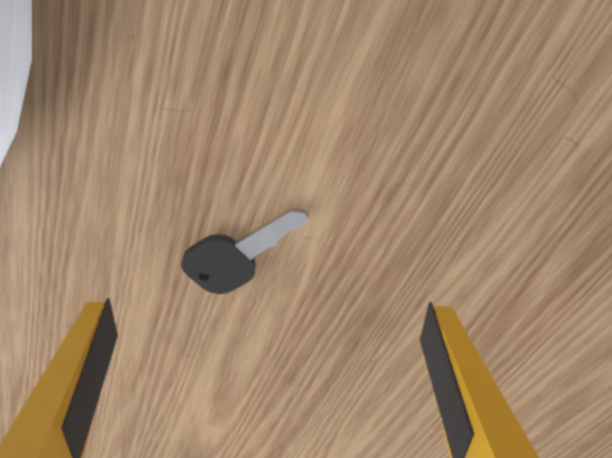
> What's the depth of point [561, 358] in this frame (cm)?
About 22.4 cm from the camera.
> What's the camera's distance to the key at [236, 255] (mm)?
Roughly 185 mm.
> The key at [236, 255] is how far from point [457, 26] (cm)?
roughly 9.6 cm
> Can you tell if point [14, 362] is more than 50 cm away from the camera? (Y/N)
N
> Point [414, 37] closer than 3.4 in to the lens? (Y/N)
N
